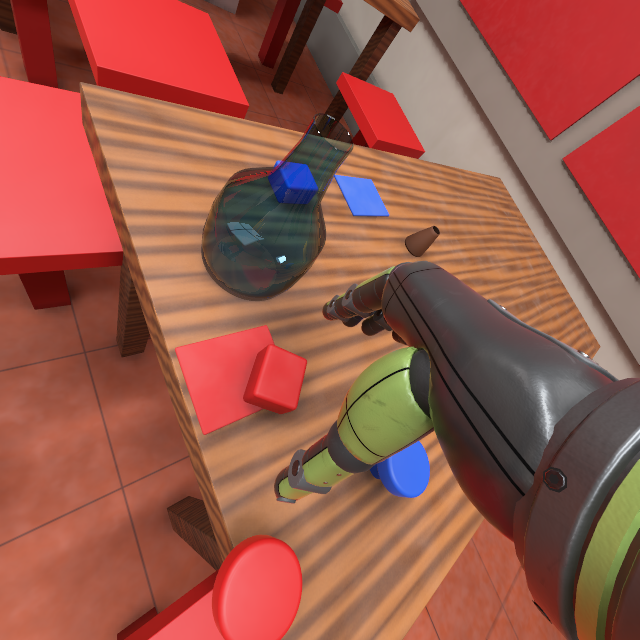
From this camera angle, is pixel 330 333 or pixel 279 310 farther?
pixel 330 333

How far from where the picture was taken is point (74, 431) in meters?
0.783

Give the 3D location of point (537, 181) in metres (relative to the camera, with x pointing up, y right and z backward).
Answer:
(0.657, 1.031, -1.441)

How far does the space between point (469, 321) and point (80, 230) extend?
2.046 ft

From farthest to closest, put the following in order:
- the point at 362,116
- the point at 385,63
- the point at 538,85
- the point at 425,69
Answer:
the point at 385,63 > the point at 425,69 > the point at 538,85 > the point at 362,116

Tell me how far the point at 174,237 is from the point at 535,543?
0.323 m

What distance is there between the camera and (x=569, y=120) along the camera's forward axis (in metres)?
1.304

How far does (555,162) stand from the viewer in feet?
4.521

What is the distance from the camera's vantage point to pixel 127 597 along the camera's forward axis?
2.371 feet

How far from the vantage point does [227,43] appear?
1.782m

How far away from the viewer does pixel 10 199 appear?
467 mm

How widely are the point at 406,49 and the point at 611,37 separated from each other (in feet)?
3.390

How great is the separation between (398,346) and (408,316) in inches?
12.23

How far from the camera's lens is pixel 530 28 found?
133.8 centimetres

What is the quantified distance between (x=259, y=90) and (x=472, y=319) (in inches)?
86.26

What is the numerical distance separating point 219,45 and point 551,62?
1391mm

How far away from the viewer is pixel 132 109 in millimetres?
324

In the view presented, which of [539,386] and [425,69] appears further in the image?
[425,69]

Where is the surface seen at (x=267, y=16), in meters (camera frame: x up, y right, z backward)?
(2.161, -0.374, -2.164)

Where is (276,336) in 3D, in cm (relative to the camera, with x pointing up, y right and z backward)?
(-1.7, -4.5, -31.4)

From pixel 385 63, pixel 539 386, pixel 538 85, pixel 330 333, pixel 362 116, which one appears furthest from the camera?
pixel 385 63

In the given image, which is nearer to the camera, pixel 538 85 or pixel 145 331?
pixel 145 331

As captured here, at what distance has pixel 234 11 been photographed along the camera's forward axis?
192.6 cm
